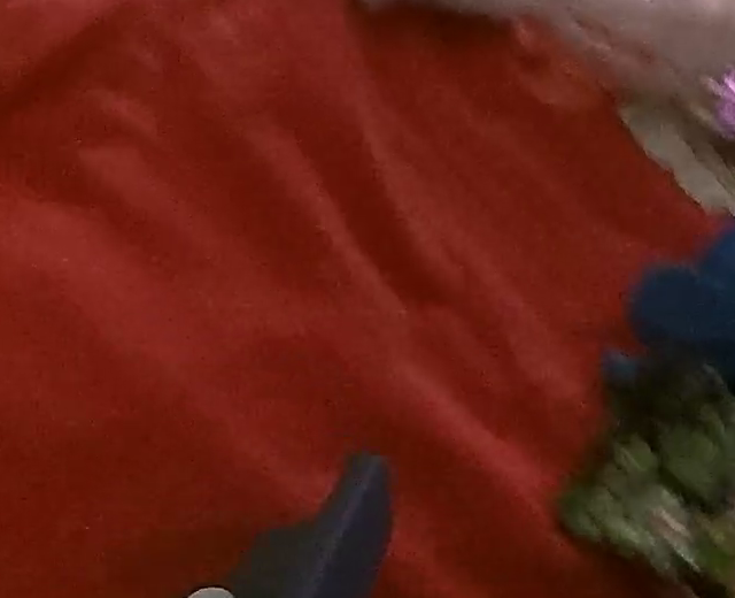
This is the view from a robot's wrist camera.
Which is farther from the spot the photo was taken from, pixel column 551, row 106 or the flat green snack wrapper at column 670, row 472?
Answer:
Pixel column 551, row 106 lies farther out.
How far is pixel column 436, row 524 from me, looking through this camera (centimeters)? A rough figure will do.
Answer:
Roughly 14 cm from the viewpoint.
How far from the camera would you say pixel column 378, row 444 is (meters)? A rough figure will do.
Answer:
Pixel column 378, row 444 sits about 0.14 m away.
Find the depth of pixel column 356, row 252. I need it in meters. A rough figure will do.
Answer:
Approximately 0.17 m.
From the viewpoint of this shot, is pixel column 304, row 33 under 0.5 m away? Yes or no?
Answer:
yes
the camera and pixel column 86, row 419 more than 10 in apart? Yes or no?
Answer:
no
